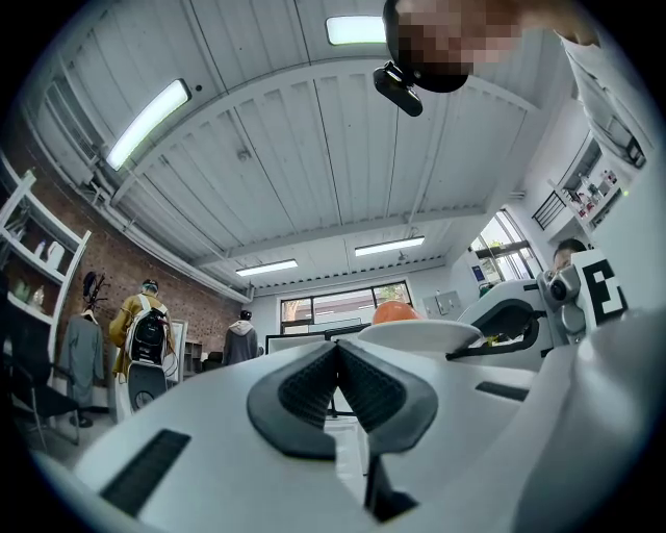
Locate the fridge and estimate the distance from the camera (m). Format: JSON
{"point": null, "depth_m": null}
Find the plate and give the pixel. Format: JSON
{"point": [418, 336]}
